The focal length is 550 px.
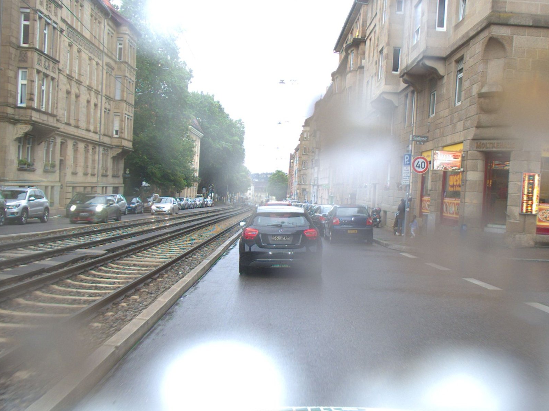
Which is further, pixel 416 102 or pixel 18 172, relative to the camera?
pixel 18 172

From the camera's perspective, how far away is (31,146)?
123 feet

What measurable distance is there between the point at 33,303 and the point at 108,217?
21.1 meters

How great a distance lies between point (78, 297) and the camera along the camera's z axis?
8777 millimetres

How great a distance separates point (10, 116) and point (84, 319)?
30.6 m

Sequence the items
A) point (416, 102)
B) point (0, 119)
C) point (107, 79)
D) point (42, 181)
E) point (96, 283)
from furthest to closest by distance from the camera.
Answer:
point (107, 79) → point (42, 181) → point (0, 119) → point (416, 102) → point (96, 283)

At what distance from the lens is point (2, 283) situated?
361 inches

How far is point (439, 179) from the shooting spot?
906 inches

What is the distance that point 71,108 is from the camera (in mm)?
43750

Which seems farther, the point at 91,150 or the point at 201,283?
the point at 91,150

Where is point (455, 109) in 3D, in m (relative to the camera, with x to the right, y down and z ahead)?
(7.13, -3.62, 21.55)

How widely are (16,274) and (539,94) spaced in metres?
16.3

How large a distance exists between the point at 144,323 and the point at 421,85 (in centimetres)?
2276

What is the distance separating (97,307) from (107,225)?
18.4 meters

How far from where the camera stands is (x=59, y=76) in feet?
134

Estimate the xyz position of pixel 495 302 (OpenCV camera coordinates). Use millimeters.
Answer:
(3487, 1457, 8626)

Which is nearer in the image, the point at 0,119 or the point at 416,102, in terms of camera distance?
the point at 416,102

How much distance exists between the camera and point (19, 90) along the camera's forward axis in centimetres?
3466

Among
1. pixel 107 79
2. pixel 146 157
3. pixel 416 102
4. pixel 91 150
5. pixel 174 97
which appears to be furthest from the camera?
pixel 174 97

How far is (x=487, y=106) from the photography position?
18.3 m

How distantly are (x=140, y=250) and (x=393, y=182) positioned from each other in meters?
19.6

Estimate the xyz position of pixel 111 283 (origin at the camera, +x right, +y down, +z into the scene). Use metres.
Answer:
(-3.03, 1.38, 10.40)

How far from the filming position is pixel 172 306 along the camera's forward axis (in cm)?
789
